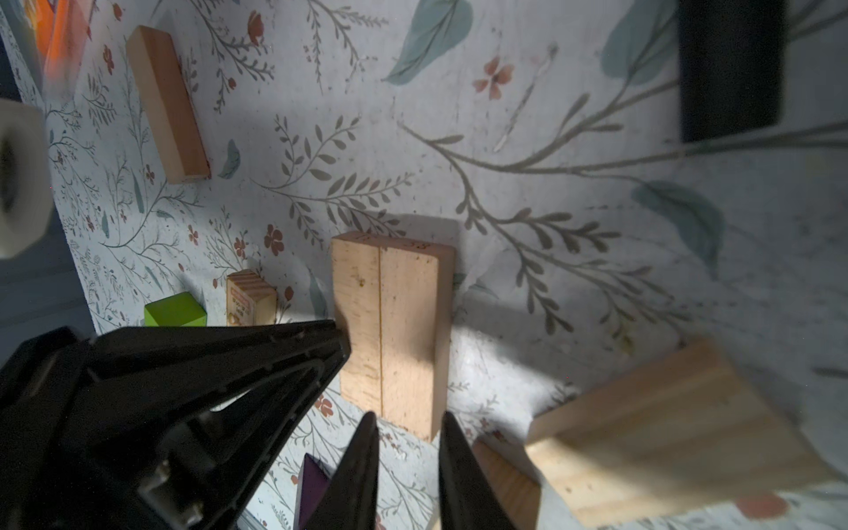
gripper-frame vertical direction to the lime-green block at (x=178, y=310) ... down
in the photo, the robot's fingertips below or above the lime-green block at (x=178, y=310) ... below
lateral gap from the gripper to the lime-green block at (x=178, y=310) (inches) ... left 7
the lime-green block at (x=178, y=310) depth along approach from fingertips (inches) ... 5
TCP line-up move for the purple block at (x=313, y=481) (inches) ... left 2, then down 5
